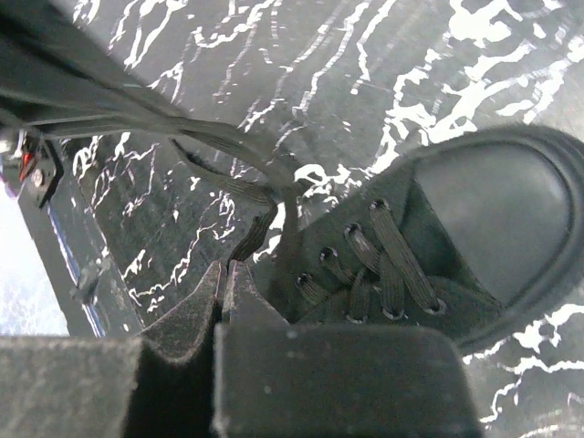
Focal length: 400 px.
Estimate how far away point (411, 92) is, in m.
0.201
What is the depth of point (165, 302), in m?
0.329
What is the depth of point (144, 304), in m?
0.346
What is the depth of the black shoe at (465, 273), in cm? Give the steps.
True size ≈ 8.0 cm
Edges: (388, 169), (510, 333)
Apparent size = √((510 − 388)² + (333 − 169)²) = 204 px
Depth = focal length × true size ÷ apparent size = 400 × 8.0 ÷ 204 = 15.7 cm
